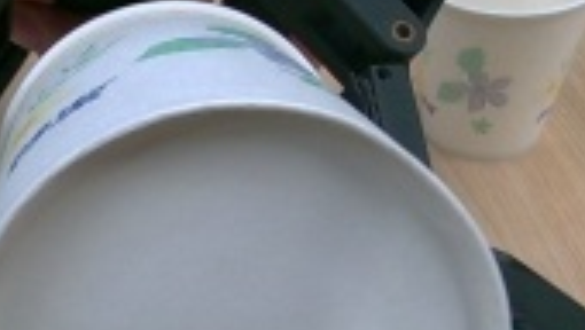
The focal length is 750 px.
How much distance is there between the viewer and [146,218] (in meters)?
0.070

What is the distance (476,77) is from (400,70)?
189 mm

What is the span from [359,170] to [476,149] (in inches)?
11.80

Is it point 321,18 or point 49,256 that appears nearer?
point 49,256

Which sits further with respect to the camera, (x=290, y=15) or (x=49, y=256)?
(x=290, y=15)

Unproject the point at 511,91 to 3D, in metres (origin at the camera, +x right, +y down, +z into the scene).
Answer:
(0.087, -0.029, 0.338)

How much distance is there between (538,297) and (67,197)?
0.053m

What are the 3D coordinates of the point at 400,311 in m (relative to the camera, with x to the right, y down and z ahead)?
(0.010, 0.015, 0.077)

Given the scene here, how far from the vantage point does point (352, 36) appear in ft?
0.513

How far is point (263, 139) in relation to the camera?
7.0 centimetres

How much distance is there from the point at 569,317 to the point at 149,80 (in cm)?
5.0

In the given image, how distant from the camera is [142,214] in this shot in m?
0.069

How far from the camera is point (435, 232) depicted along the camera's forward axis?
0.076 meters

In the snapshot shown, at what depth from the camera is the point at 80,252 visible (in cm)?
6.9

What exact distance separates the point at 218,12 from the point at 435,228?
0.177 feet

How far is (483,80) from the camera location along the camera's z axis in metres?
0.336

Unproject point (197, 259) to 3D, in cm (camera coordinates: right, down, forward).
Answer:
(-0.9, 0.9, 7.1)

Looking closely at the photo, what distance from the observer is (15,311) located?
2.68 inches

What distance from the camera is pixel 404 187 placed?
74 mm
